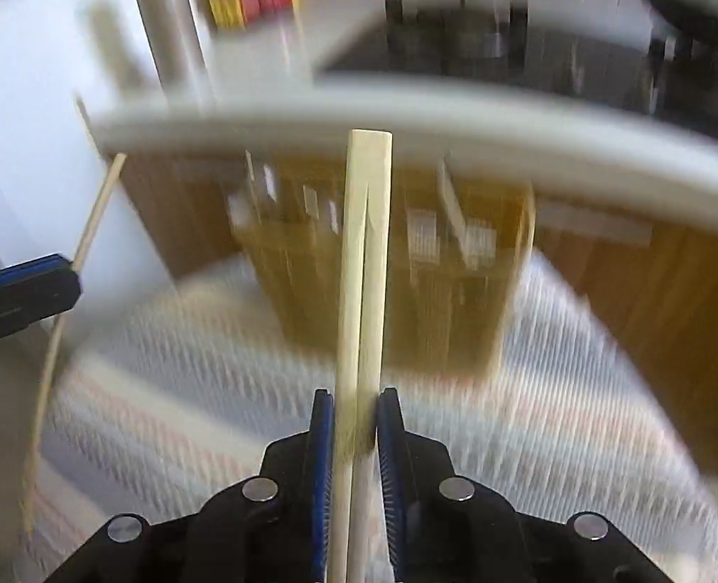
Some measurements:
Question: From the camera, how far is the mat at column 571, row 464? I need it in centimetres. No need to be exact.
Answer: 27 centimeters

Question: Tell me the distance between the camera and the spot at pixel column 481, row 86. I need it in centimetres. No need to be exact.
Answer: 44 centimeters

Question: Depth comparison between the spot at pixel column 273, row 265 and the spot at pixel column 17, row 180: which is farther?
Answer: the spot at pixel column 17, row 180

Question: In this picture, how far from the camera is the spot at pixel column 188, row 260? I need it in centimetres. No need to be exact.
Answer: 76 centimeters

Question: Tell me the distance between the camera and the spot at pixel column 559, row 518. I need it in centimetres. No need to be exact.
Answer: 25 centimeters

